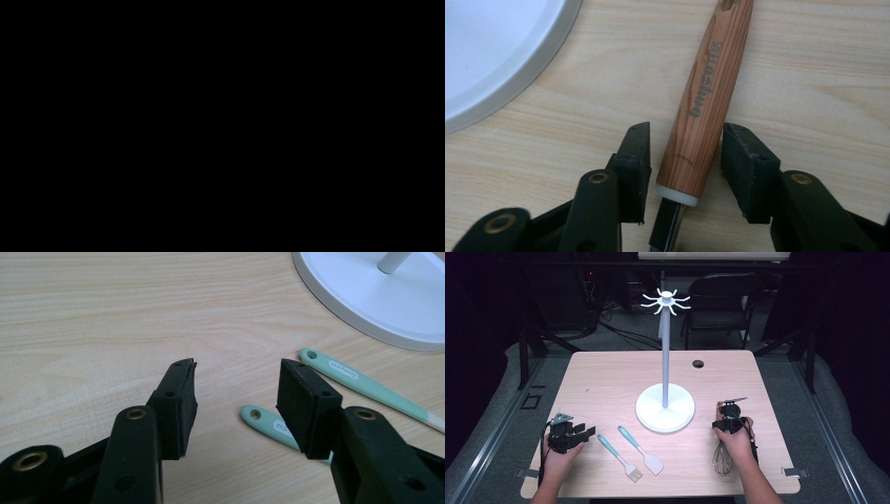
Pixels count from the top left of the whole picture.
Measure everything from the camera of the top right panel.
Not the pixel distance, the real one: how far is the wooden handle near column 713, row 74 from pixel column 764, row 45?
4 cm

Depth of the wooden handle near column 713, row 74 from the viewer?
10 cm

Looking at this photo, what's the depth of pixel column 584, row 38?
13 cm

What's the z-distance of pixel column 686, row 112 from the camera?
10 cm

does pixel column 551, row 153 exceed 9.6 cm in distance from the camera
Yes

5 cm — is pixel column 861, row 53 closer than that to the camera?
No

